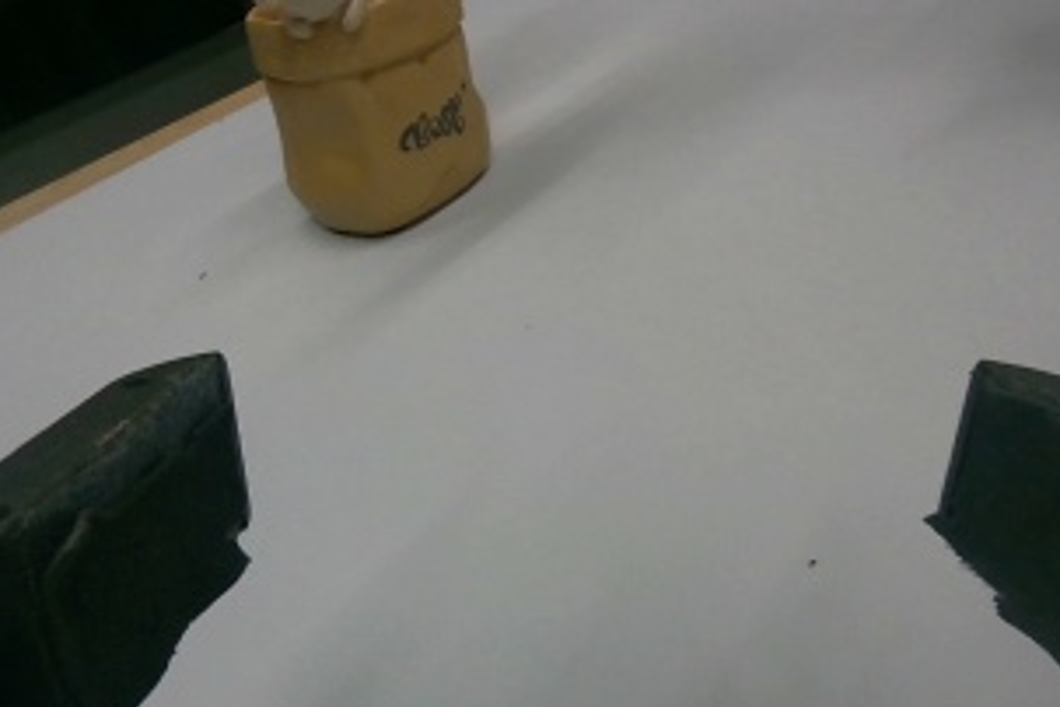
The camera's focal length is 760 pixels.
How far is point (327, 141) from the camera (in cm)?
27.3
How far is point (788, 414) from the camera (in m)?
0.19
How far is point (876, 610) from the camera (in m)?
0.15
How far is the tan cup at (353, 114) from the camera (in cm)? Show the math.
Actual span ≈ 7.5 cm
Edge pixels: (281, 131), (475, 86)
Apparent span = √((475 - 281)² + (131 - 86)²) = 199 px
Depth = focal length · actual span / apparent span = 760 · 7.5 / 199 = 28.6 cm
